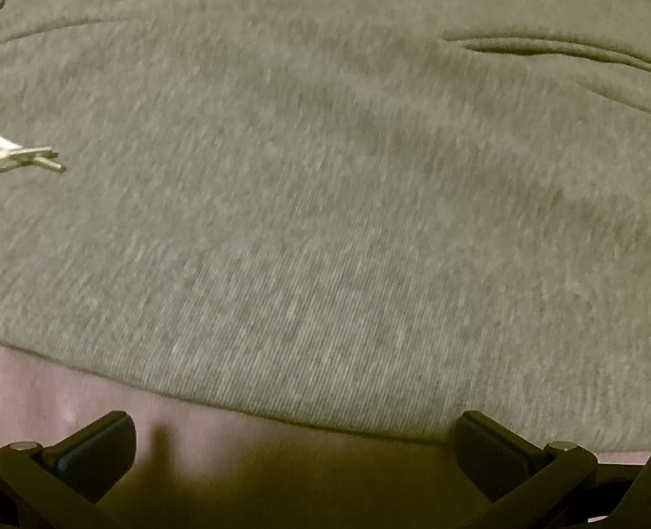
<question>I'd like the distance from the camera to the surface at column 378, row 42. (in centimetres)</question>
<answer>25.0 cm</answer>
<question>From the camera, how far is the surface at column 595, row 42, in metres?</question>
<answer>0.244 m</answer>
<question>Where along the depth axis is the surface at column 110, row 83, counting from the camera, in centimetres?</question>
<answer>23.7 cm</answer>
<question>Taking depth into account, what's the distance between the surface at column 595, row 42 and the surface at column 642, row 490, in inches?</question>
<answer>10.3 in</answer>
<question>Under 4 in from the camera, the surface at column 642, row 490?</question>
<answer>yes</answer>
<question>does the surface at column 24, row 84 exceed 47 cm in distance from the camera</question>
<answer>no</answer>
